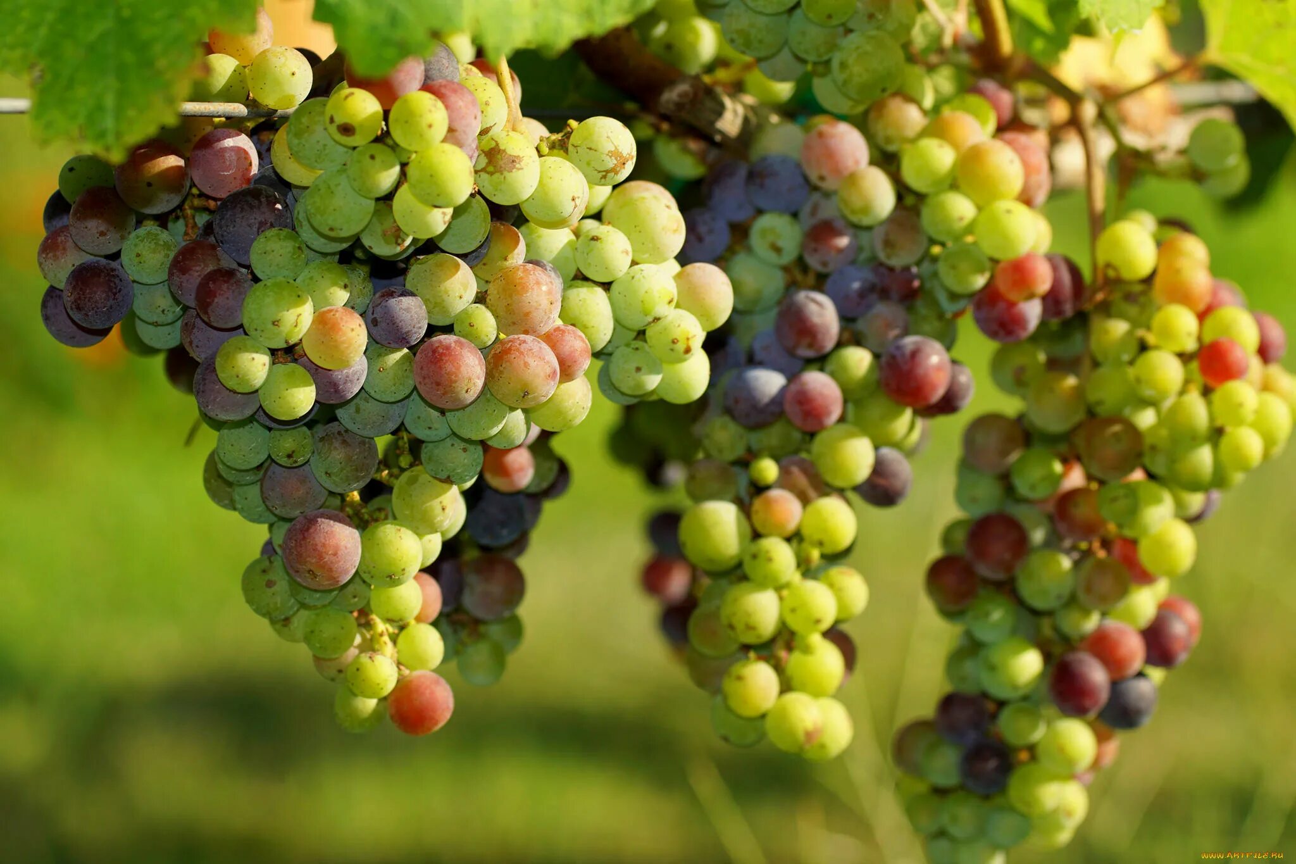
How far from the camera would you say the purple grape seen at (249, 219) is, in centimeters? Depth: 33.8 centimeters.
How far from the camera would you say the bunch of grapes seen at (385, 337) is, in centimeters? Depth: 33.8 centimeters.
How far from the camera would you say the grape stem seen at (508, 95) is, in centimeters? Depth: 34.7 centimeters.
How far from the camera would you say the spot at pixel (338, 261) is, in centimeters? Depth: 34.3 centimeters.
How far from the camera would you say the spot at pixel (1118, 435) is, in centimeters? Depth: 43.3 centimeters.
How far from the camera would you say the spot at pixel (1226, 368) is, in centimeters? Depth: 43.3 centimeters.
